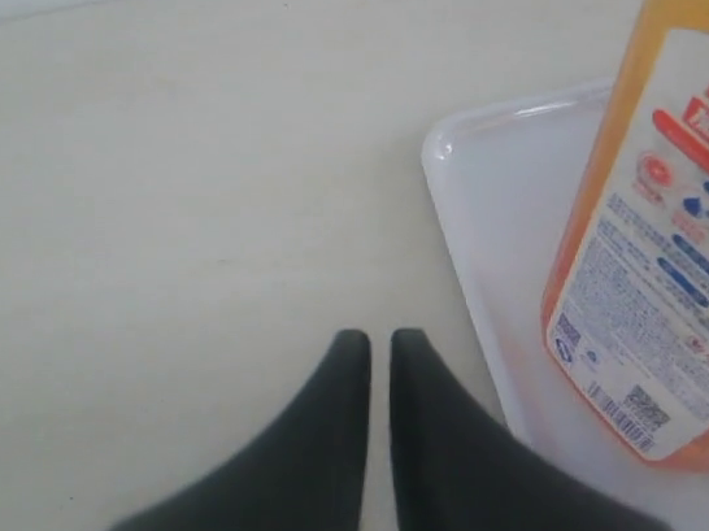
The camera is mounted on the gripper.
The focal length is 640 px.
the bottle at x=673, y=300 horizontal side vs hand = right
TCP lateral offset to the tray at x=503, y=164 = right by 6 cm
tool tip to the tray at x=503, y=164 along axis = 24 cm
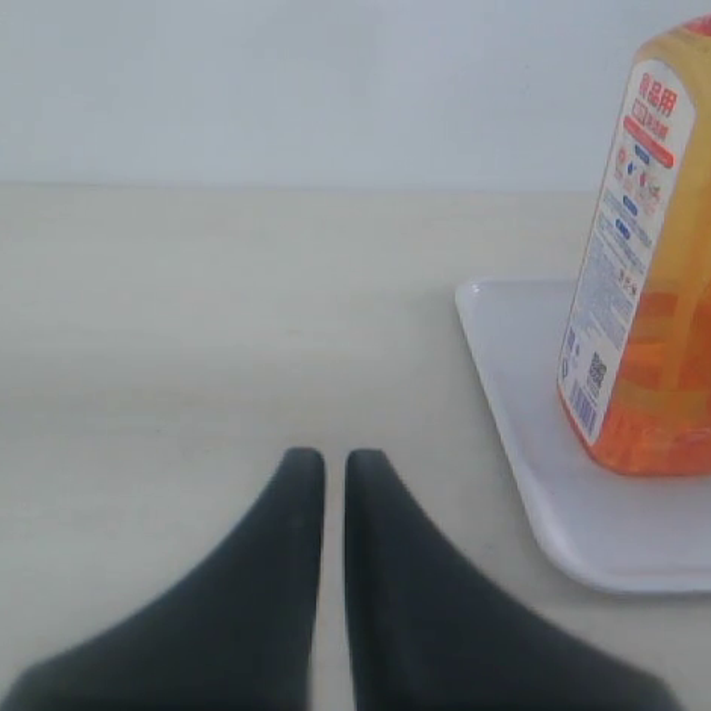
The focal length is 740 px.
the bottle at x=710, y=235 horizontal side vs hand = right
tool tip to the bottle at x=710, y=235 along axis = 20 cm
